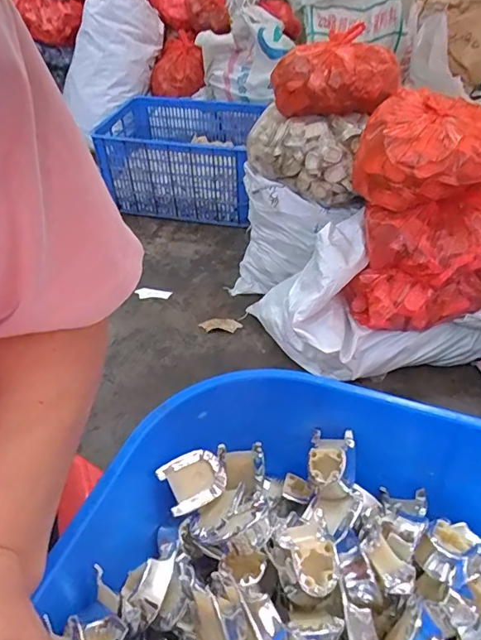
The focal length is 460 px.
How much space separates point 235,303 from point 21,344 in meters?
1.150

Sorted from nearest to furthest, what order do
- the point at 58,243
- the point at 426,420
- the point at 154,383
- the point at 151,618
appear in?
the point at 58,243 → the point at 151,618 → the point at 426,420 → the point at 154,383

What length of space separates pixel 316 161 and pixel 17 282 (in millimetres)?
1027

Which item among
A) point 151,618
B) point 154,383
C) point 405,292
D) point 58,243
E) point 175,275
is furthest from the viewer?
point 175,275

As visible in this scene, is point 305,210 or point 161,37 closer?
point 305,210

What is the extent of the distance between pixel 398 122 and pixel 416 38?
58.8 cm

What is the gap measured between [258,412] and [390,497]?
132 millimetres

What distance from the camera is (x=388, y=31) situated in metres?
1.286

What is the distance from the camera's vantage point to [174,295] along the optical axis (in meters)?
1.449

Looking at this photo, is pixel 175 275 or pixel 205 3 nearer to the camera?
pixel 175 275

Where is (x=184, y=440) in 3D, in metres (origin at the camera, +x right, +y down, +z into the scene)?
(-0.047, 0.100, 0.385)

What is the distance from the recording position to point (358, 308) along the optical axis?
1.136 meters

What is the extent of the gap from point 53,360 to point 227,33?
6.913 feet

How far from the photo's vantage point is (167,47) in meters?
2.091

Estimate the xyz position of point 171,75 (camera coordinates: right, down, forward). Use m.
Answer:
(-0.308, -1.095, 2.068)

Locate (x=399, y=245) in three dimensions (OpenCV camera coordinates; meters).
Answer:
(0.344, -0.161, 1.002)

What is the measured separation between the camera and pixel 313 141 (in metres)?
1.136

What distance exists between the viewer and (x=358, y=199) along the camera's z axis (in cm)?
118.5

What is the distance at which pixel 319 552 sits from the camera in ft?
1.000

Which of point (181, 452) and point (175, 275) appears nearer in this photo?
point (181, 452)

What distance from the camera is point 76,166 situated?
23.1cm

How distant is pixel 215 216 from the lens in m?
1.716

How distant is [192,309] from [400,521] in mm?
1108
